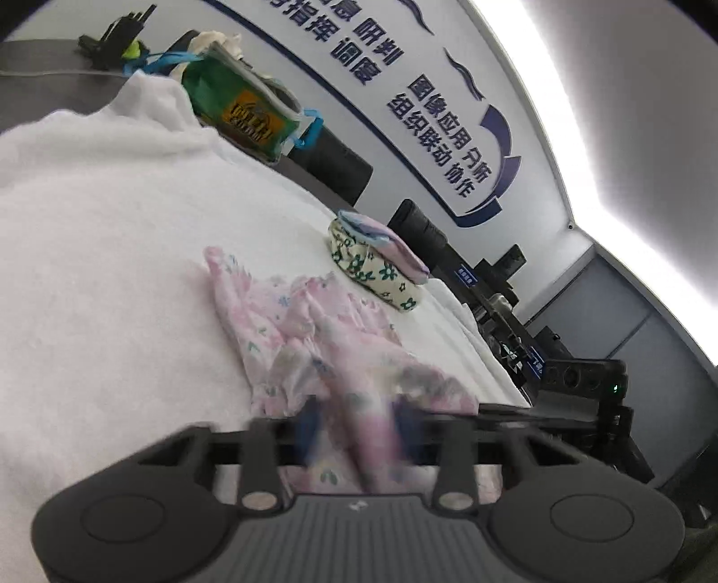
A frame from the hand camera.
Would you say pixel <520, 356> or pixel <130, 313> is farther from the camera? pixel <520, 356>
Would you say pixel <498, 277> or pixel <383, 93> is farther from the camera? pixel <498, 277>
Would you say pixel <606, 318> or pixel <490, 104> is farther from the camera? pixel <606, 318>
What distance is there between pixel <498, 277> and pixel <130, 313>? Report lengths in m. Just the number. 3.52
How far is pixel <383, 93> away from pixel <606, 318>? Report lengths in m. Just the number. 3.90
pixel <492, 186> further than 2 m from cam Yes.
